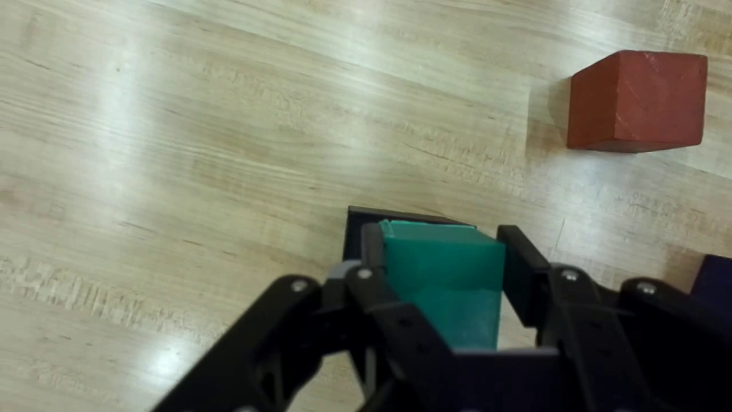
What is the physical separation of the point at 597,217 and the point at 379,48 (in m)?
0.19

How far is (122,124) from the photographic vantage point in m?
0.28

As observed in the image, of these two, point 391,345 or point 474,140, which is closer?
point 391,345

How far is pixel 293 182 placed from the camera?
0.28 meters

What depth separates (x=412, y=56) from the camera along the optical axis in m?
0.28

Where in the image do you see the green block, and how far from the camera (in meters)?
[448, 286], 0.155 meters

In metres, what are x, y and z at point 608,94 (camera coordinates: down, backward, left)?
(-0.064, -0.238, -0.137)

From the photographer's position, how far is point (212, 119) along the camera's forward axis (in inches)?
11.09

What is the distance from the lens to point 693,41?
28.3 centimetres

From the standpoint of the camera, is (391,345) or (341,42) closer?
(391,345)

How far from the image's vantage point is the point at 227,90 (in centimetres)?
28.1

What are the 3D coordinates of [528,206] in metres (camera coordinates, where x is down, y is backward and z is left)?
(0.000, -0.285, -0.109)

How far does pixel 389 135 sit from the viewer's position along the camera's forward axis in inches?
11.13

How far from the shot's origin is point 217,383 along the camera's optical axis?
8.2 centimetres

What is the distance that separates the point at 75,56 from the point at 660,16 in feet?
1.29

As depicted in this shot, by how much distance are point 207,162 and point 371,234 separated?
176 mm

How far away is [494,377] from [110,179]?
0.29 m

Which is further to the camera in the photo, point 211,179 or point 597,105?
point 211,179
